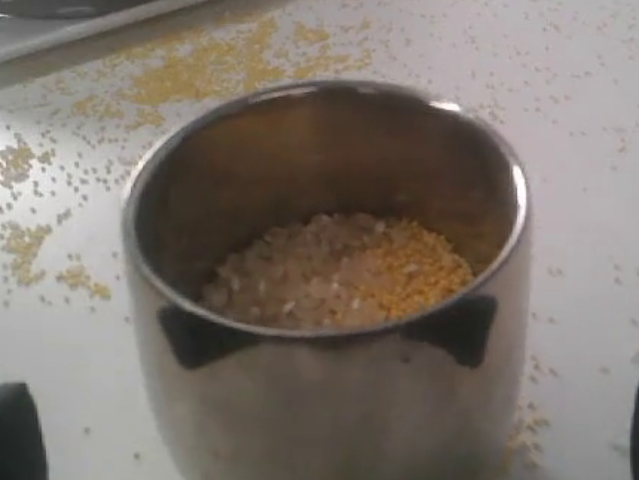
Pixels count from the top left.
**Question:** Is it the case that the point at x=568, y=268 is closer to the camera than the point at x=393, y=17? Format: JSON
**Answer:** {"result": true}

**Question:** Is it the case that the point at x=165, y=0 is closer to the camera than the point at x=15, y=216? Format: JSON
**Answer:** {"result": false}

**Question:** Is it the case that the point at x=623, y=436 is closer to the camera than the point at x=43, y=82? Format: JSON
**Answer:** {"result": true}

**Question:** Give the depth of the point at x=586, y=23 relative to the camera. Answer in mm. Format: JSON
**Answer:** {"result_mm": 337}

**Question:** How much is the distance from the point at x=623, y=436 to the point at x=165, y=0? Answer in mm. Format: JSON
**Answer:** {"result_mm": 270}

